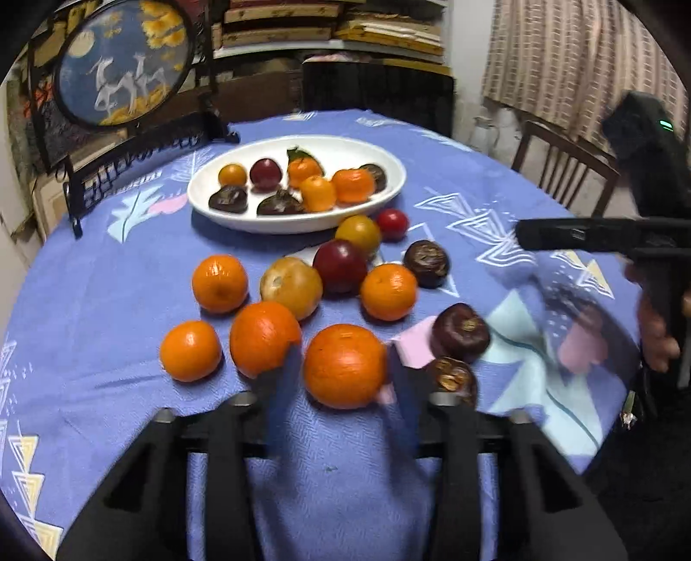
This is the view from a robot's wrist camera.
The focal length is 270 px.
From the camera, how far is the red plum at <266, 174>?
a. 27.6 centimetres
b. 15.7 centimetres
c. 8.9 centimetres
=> a
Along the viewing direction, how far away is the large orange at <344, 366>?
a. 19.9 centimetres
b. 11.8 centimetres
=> b
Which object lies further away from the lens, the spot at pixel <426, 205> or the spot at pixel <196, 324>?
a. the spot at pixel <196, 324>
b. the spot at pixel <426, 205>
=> b
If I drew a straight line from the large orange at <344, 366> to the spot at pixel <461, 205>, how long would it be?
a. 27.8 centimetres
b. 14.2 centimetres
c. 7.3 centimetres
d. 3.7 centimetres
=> a
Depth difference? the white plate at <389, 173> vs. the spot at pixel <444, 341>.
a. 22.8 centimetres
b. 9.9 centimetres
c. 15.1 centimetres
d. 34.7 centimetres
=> c
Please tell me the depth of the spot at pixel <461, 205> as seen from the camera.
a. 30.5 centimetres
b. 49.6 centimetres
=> a
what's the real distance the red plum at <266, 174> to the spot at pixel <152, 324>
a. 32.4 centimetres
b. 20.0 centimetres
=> b
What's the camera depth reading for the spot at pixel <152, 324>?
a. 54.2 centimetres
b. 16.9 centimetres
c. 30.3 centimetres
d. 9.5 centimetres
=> b
